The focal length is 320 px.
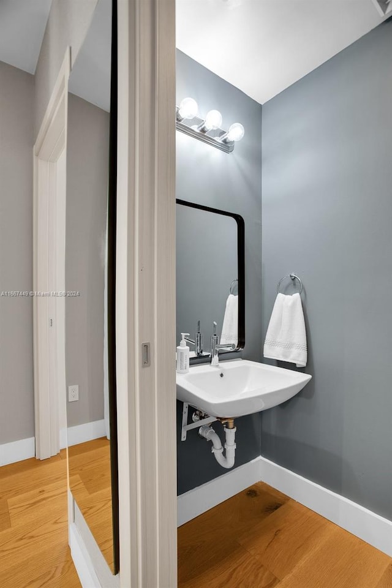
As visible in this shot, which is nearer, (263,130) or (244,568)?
(244,568)

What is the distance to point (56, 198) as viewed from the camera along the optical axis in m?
2.22

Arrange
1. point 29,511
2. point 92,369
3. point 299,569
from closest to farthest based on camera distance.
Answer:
1. point 92,369
2. point 299,569
3. point 29,511

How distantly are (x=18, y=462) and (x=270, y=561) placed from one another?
5.62 ft

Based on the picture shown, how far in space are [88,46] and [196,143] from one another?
0.73m

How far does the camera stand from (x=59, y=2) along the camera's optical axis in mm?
1536

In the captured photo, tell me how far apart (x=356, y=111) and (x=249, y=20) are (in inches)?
25.9

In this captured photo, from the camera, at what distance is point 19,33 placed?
1863mm

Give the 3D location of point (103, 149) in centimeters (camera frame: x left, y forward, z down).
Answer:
(28, 97, -44)

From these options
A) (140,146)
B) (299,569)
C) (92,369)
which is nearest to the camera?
(140,146)

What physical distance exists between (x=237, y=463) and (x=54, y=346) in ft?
4.67

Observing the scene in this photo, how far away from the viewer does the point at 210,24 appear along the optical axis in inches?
59.0

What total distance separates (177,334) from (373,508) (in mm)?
1217

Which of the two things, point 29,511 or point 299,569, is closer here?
point 299,569

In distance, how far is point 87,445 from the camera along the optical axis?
114 centimetres

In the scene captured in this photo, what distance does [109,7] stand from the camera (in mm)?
938

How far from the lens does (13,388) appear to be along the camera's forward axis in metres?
2.18

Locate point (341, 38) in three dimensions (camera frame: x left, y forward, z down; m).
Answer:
(-0.71, 1.57, -1.25)

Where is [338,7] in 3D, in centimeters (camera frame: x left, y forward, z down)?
(-63, 142, -127)

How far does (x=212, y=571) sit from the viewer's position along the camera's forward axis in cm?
134

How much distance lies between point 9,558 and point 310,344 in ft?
5.57

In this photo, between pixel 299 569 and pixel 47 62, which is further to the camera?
pixel 47 62

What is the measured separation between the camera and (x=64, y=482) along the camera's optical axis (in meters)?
1.93
